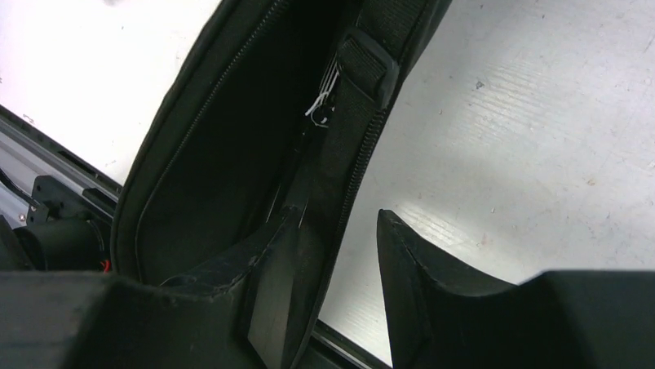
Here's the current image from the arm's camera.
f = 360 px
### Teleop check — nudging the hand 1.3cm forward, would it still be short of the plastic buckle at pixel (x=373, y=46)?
yes

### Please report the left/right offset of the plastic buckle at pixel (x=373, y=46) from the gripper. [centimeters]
right 1.3cm

